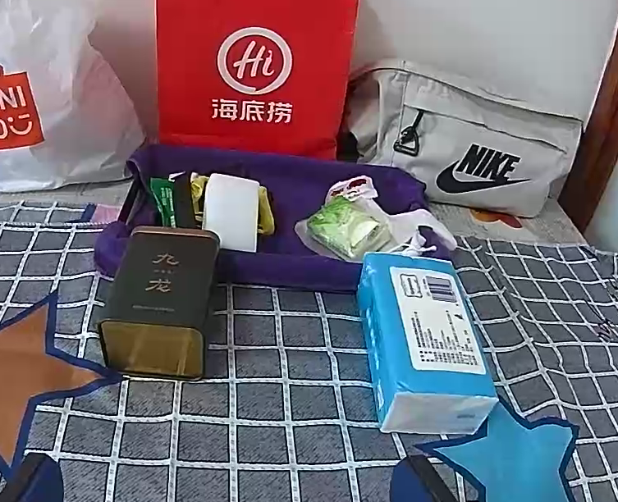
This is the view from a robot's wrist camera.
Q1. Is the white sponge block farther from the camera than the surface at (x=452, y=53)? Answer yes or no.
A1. no

